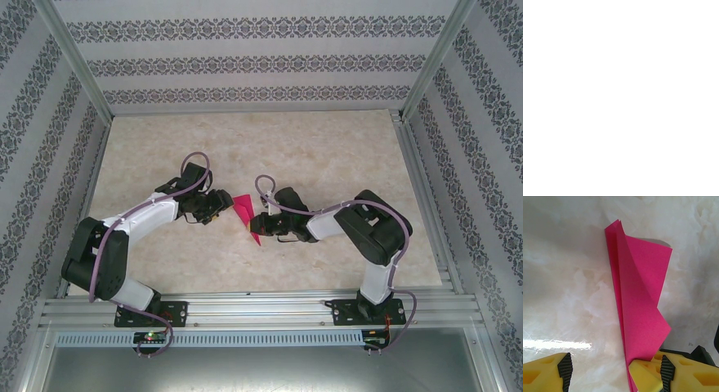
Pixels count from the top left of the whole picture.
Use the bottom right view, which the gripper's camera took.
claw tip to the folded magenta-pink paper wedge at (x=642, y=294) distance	6.3 cm
